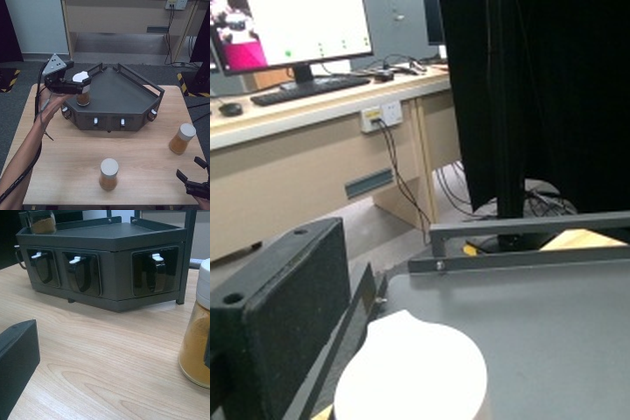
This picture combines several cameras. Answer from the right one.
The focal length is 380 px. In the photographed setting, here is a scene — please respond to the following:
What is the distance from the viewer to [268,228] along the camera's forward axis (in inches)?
56.18

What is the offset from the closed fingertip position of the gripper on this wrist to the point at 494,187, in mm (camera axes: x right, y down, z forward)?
(263, -92, 1330)

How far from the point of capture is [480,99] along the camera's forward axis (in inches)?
50.28

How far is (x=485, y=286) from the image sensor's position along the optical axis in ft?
1.19

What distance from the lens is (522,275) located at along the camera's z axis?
36.8 centimetres

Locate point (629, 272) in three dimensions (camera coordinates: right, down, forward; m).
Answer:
(0.204, 0.061, 0.345)

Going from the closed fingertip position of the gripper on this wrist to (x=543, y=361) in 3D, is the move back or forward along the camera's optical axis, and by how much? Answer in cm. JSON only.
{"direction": "forward", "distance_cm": 16.4}

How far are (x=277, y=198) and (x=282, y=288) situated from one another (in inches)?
55.70

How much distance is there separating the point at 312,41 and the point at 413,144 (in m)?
0.55

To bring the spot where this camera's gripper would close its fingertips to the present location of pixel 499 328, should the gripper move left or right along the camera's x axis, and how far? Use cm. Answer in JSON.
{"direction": "right", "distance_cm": 4.1}

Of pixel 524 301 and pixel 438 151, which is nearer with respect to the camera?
pixel 524 301

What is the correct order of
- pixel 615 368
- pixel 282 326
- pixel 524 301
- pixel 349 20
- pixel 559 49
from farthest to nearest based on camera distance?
pixel 349 20 > pixel 559 49 > pixel 524 301 > pixel 615 368 > pixel 282 326

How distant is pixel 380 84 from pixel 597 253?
1.26 m

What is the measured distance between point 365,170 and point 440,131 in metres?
0.36

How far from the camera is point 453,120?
5.460ft

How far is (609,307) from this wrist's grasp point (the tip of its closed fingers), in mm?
254

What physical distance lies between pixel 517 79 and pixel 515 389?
111.4 centimetres

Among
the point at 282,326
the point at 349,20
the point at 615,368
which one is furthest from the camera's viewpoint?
the point at 349,20

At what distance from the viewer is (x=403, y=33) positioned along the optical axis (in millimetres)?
3708

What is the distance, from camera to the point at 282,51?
1.51m

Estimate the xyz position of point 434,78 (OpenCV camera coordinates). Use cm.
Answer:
(6.4, -52.5, 151.5)

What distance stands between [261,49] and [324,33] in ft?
0.79

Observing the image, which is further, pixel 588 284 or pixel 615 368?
pixel 588 284

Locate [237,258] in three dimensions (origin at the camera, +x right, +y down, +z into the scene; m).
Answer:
(-0.915, 0.245, 2.076)

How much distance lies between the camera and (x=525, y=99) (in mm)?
1306

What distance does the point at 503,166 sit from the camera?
1.32 metres

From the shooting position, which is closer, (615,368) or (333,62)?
(615,368)
